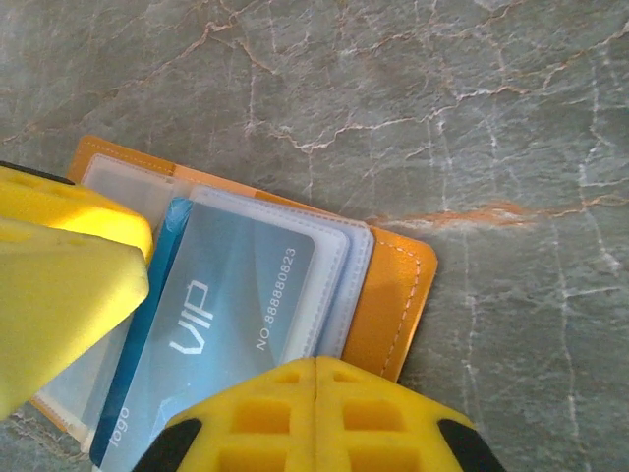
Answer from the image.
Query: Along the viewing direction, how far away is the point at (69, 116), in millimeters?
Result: I'd say 188 mm.
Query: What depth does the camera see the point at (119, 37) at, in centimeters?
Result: I'd estimate 18.1 cm.
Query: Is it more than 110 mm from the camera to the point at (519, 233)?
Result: no
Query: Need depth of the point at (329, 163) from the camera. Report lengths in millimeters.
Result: Maybe 113 mm.
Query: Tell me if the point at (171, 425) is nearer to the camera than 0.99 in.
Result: no
